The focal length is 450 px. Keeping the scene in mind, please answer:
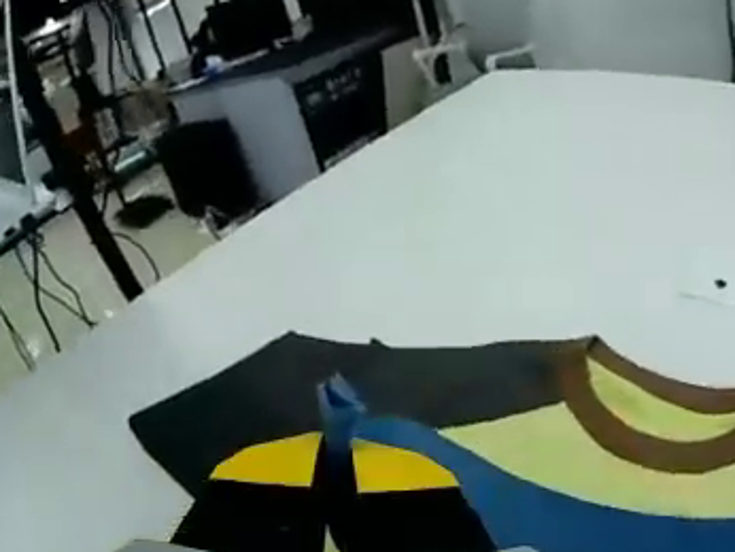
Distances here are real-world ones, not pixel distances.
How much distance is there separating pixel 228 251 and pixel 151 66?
601.0 centimetres

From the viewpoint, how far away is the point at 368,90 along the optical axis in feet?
6.95

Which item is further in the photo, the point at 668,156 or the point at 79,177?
the point at 79,177

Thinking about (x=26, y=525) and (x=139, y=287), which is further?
(x=139, y=287)

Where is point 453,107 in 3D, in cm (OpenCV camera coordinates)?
(15.0, -28.3, 71.4)

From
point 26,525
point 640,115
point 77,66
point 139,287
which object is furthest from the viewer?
point 77,66

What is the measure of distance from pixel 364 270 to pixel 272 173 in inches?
77.45

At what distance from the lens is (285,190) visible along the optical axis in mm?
2241

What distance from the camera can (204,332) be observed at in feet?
1.19

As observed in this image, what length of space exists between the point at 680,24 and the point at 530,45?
0.94 metres

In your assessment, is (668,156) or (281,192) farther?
(281,192)

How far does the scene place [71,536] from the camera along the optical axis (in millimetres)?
204

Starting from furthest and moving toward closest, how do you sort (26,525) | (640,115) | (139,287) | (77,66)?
(77,66)
(139,287)
(640,115)
(26,525)

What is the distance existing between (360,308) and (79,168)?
1.585ft

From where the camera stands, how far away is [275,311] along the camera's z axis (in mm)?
366

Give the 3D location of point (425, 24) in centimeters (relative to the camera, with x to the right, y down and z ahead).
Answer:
(34.2, -134.6, 213.7)

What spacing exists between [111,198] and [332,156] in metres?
2.46

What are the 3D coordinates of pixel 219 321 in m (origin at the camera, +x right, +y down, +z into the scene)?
(-0.125, 0.041, 0.369)

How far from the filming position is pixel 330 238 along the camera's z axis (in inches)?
17.46

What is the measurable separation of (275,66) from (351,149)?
21.97 inches

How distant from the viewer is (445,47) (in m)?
2.05

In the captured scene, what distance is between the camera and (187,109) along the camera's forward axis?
7.719 ft

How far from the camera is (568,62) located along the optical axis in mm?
2109
